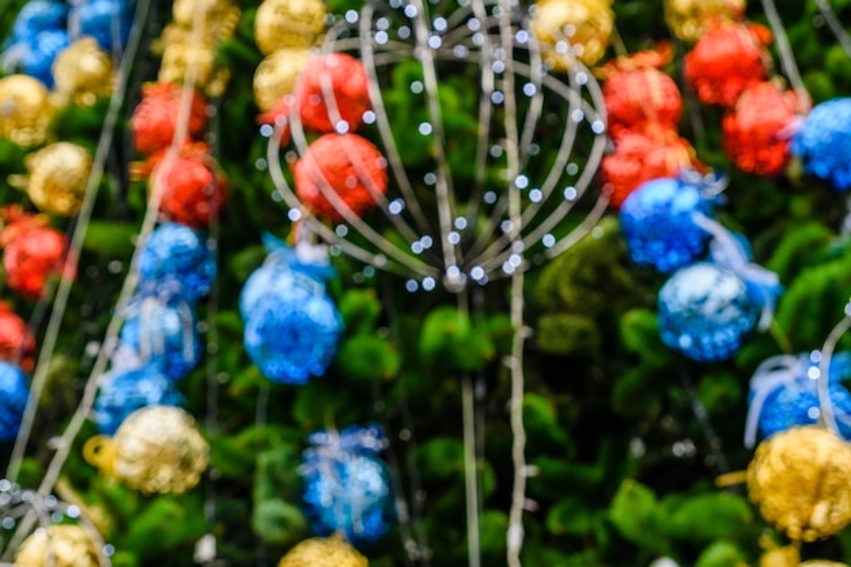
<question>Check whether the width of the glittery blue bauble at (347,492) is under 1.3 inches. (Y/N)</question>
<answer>N</answer>
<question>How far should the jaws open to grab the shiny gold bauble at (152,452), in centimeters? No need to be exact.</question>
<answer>roughly 8 centimeters</answer>
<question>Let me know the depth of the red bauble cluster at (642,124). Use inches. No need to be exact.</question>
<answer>roughly 55 inches</answer>
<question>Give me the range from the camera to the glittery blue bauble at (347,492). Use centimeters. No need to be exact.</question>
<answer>roughly 121 centimeters</answer>
